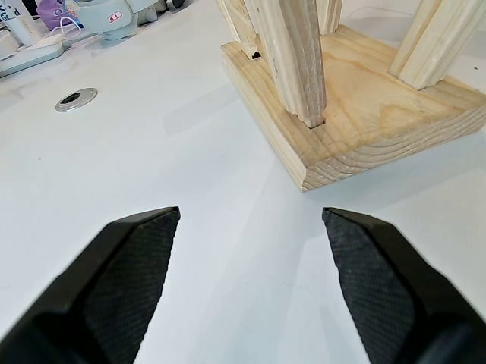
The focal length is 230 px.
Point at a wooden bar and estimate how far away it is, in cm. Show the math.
Position in the image: (444, 24)
Edge pixels: (412, 24), (461, 50)
Size in the image = √((461 − 412)² + (50 − 24)²) = 55 px
Actual size ≈ 3.5 cm
Distance from the camera = focal length × actual size ÷ size in the image = 230 × 3.5 ÷ 55 = 14.6 cm
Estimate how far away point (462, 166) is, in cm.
14.9
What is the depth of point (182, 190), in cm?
18.0
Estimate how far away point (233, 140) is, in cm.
20.8
